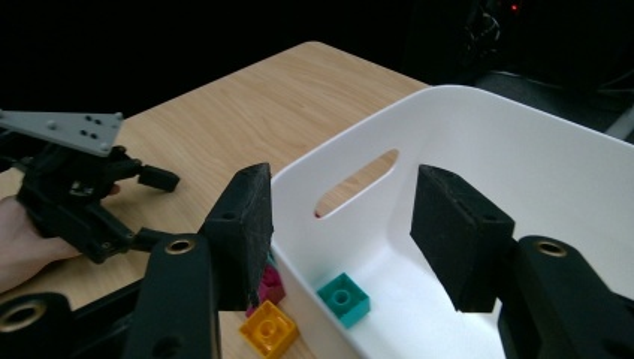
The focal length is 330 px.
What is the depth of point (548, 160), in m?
0.21
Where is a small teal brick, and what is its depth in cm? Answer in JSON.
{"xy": [346, 299], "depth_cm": 25.1}
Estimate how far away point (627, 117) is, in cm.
136.8
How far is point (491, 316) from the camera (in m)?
0.25
